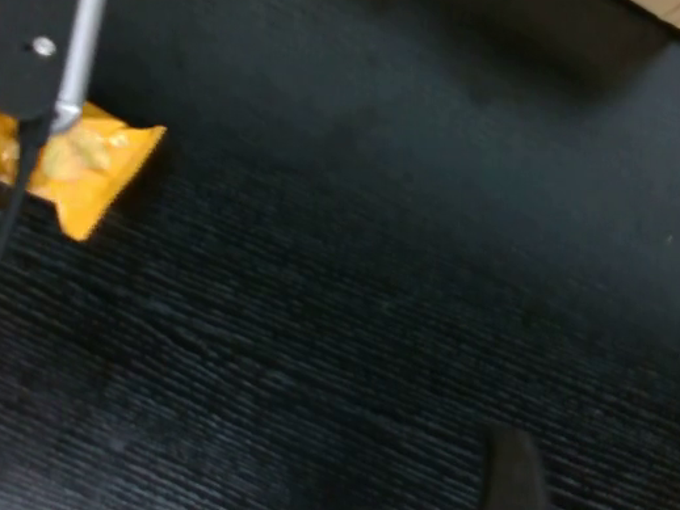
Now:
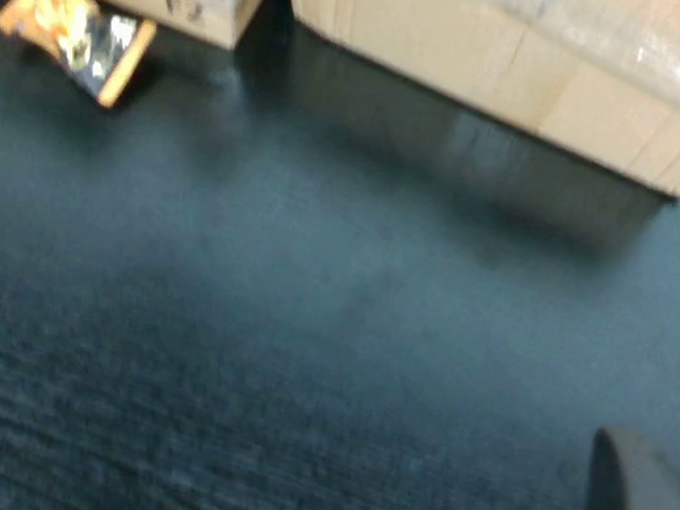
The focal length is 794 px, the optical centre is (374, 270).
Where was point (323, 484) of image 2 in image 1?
[298, 316]
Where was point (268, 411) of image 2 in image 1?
[245, 243]
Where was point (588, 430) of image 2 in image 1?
[559, 279]
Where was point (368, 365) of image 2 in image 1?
[347, 201]
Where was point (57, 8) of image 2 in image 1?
out of view
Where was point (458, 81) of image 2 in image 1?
out of view
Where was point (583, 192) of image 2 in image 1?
[589, 22]
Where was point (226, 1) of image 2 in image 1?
out of view
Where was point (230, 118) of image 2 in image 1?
out of view
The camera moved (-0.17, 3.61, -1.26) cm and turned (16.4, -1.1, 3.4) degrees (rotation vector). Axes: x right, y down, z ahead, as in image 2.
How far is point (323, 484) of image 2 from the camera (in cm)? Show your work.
In image 1: (298, 316)
Lens distortion: small
Without the rotation = (298, 316) rotated by (-16.4, 1.1, -3.4) degrees = (319, 559)
Disparity in y = 559 − 484 = 75 px
Pixels from centre = 559 − 270 = 289 px
Depth = (focal length × move down − pixels from centre × move ahead) ÷ disparity = (794 × 3.61 − 289 × (-1.26)) ÷ 75 = (2866.34 − (-364.14)) ÷ 75 = 3230.48 ÷ 75 = 43.1 cm
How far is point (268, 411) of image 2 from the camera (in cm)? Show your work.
In image 1: (245, 243)
Lens distortion: small
Without the rotation = (245, 243) rotated by (-16.4, 1.1, -3.4) degrees = (262, 482)
Disparity in y = 482 − 411 = 71 px
Pixels from centre = 482 − 270 = 212 px
Depth = (focal length × move down − pixels from centre × move ahead) ÷ disparity = (794 × 3.61 − 212 × (-1.26)) ÷ 71 = (2866.34 − (-267.12)) ÷ 71 = 3133.46 ÷ 71 = 44.1 cm
